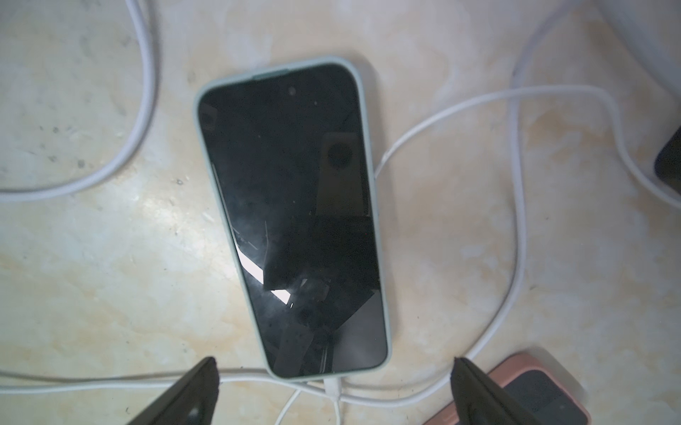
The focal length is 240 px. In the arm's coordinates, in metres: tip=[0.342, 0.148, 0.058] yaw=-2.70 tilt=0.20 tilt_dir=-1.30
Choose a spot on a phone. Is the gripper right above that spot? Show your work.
Phone: at (280, 120)
Spot straight below the gripper: (336, 302)
Error right in the image ≈ -0.026 m
Error up in the image ≈ 0.088 m
Image right, in the arm's axes = (cos(yaw), sin(yaw)) = (cos(-2.70), sin(-2.70)) = (-0.904, -0.427)
Image up, in the arm's axes = (-sin(yaw), cos(yaw)) = (0.427, -0.904)
Move = error right × image right + error up × image up = -0.026 × (-0.904, -0.427) + 0.088 × (0.427, -0.904) = (0.061, -0.068) m
New position = tip + move = (0.342, 0.148) + (0.061, -0.068) = (0.403, 0.080) m
Length of the move = √(0.061² + (-0.068)²) = 0.091 m
Lined up (within 0.02 m)? 0.091 ≥ 0.02, so no
